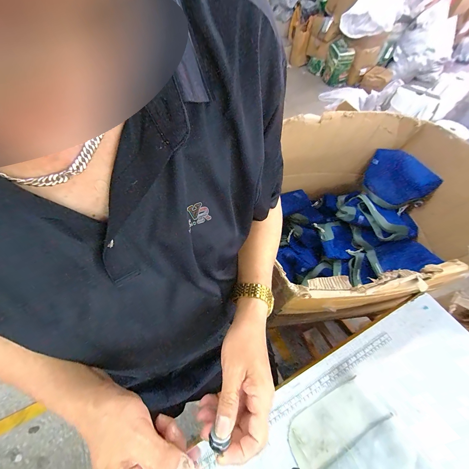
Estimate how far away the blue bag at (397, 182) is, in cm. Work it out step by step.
Edge pixels: (375, 151), (430, 194)
Physical span ≈ 25.8 cm
Span in the image = √((430 - 375)² + (194 - 151)²) = 70 px
Focal length ≈ 210 px
Distance = focal length × physical span / span in the image = 210 × 25.8 / 70 = 77.4 cm
